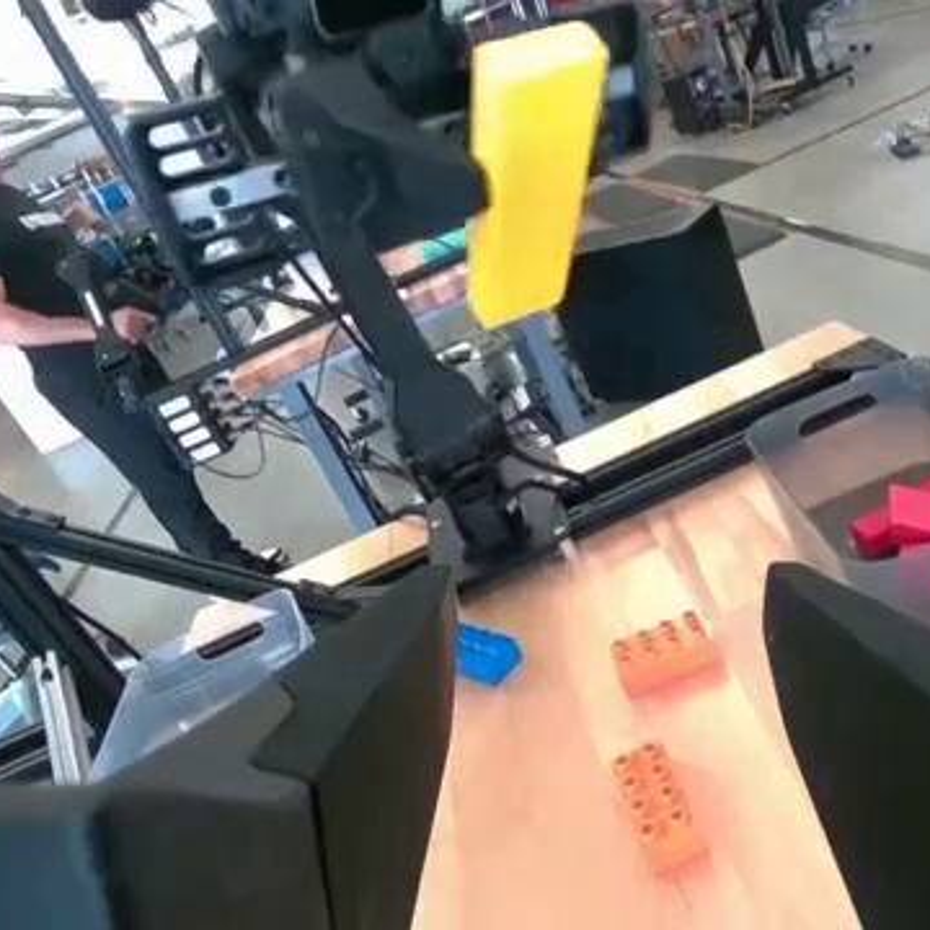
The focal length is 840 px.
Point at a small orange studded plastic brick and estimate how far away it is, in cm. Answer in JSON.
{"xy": [654, 799], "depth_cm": 42.9}
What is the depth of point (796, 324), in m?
3.013
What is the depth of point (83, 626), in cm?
69.2
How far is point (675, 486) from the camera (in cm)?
71.0
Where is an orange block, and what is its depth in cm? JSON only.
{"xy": [665, 649], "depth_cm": 52.2}
